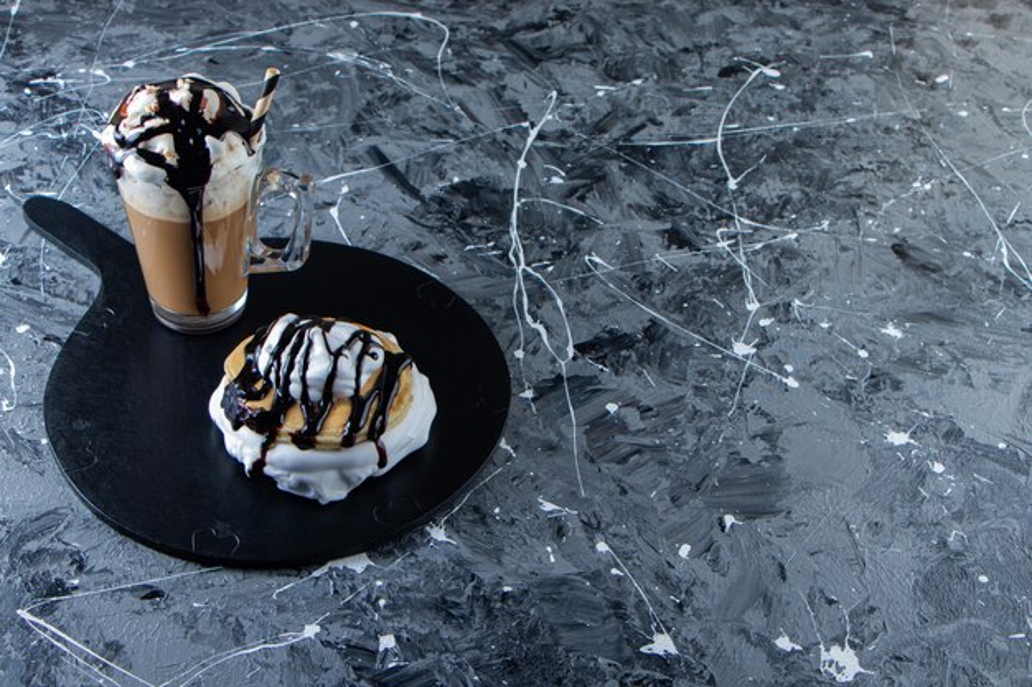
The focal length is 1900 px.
Distance of the glass mug of coffee at pixel 200,198 from camera < 0.6 m?
no
How far is the spot at 597,570 from where the picture was taken (m)? A rough figure will do.
That's 1.09 m.
Which is nearer in depth, the spot at 201,560 or the spot at 863,358?
That's the spot at 201,560.
